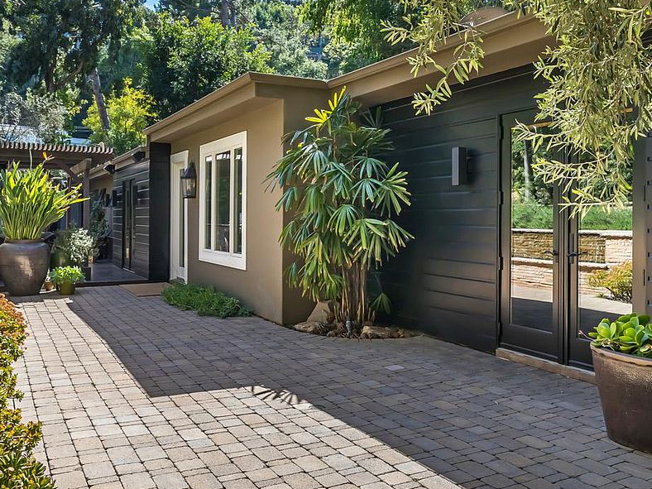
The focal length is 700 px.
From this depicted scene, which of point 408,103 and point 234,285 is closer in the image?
point 408,103

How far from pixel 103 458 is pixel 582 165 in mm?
3261

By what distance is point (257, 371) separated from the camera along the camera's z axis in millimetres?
5747

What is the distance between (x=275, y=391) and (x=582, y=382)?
2.23 meters

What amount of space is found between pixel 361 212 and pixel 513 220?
61.8 inches

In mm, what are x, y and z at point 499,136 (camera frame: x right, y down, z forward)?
(1528, -947, 5922)

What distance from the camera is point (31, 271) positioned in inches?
432

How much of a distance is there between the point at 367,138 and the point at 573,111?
4.40m

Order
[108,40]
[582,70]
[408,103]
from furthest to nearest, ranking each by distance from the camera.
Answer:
[108,40] > [408,103] > [582,70]

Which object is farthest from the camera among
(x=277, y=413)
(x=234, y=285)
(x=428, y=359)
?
(x=234, y=285)

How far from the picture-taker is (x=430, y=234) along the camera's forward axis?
708cm

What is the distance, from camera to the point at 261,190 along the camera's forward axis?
332 inches

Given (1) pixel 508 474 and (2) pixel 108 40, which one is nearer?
(1) pixel 508 474

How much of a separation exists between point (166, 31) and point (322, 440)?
1602 centimetres

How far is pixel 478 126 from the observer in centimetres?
623

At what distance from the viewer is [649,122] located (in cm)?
280

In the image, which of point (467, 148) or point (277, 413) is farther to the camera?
point (467, 148)

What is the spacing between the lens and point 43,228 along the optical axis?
11145 mm

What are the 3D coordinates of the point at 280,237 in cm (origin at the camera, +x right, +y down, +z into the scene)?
(-45, -8, 766)

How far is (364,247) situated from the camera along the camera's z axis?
666cm

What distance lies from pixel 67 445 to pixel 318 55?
29666 mm

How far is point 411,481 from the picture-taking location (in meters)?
3.28

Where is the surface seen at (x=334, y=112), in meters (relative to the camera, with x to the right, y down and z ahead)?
(0.11, -1.36, 7.15)
